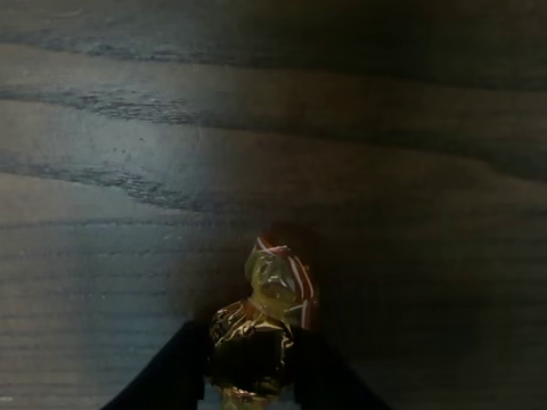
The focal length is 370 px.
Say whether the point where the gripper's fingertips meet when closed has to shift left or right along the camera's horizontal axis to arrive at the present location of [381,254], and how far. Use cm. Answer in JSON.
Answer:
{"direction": "right", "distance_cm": 3.1}

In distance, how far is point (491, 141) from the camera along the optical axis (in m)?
0.085

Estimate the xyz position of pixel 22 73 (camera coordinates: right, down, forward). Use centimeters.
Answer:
(-5.5, -2.9, 7.8)

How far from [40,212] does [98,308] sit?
27 millimetres

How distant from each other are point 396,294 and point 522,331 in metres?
0.034

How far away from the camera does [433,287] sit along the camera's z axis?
0.094 metres

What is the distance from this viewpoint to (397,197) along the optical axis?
3.46 inches

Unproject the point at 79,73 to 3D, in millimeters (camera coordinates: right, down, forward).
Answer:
(-42, -28, 78)

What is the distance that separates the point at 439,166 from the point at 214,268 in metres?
0.057

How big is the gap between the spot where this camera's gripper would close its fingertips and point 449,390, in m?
0.054

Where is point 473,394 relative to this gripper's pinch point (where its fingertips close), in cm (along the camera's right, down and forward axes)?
(5.8, 1.9, 0.1)

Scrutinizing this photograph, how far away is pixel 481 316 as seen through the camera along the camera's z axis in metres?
0.095

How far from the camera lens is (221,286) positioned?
0.299ft

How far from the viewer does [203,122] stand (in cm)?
8.2

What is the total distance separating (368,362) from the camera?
9.8cm

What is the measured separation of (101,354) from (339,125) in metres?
0.083

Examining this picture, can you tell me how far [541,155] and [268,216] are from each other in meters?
0.062

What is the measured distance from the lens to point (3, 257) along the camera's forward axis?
88mm

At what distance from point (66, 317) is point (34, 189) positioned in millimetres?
34

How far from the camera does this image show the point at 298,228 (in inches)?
3.49

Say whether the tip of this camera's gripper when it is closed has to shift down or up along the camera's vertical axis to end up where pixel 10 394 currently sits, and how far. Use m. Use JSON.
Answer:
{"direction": "down", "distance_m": 0.020}

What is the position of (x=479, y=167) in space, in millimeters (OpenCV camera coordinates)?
(46, -8, 86)
